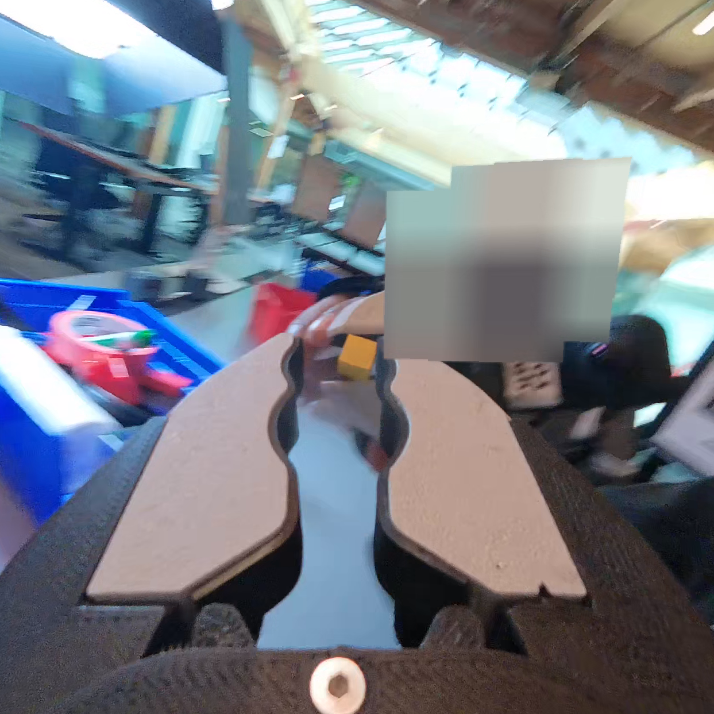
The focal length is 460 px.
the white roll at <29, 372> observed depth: 15.3 in
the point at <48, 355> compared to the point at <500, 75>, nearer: The point at <48, 355>
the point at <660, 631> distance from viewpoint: 2.3 in
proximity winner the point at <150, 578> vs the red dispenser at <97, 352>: The point at <150, 578>
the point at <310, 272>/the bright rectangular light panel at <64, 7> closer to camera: The bright rectangular light panel at <64, 7>
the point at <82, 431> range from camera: 14.1 in
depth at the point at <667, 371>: 8.2 in
